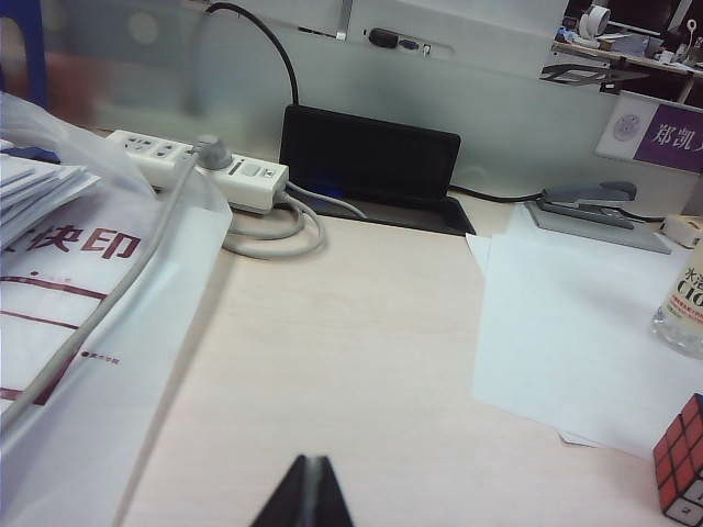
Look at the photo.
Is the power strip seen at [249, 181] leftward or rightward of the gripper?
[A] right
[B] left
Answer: B
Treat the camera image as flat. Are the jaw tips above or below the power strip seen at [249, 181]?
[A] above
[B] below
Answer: B
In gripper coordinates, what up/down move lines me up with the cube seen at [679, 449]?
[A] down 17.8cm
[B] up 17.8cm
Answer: A
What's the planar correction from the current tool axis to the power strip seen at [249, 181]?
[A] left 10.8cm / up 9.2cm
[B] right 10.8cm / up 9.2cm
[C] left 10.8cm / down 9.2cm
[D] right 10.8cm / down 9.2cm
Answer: C
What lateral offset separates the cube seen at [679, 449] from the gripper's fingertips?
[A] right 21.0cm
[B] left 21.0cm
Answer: A
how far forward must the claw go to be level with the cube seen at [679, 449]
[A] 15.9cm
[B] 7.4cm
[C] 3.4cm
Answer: A
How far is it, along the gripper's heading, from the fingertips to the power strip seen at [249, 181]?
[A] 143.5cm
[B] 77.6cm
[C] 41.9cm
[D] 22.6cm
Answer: C
